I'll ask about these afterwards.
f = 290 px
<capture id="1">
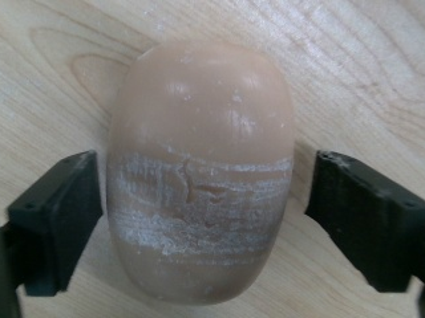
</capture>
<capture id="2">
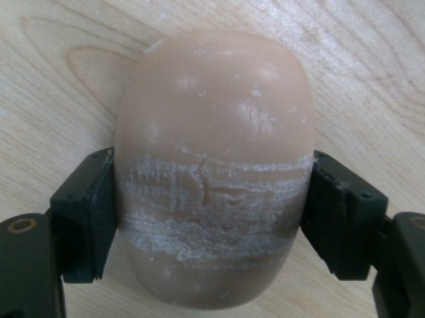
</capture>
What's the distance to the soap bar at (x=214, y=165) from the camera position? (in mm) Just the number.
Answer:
69
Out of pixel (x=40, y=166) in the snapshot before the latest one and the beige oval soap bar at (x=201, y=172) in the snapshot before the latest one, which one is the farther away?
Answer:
pixel (x=40, y=166) in the snapshot before the latest one
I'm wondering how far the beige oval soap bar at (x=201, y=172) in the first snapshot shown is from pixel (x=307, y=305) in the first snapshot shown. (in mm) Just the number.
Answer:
95
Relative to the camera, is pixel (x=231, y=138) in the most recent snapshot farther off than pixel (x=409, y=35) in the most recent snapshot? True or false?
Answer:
false
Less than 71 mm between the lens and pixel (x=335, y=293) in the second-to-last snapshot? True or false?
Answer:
false
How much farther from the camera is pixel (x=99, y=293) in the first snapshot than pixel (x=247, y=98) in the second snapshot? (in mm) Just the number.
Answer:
61
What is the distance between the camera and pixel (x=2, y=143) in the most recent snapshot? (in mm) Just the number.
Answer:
95
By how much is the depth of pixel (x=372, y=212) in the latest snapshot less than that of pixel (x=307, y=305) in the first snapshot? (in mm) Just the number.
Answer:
59
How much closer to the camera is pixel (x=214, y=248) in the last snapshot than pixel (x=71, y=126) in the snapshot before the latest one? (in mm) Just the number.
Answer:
23
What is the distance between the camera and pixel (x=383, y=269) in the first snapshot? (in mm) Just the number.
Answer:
71
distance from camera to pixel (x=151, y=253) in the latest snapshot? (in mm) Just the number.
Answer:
79
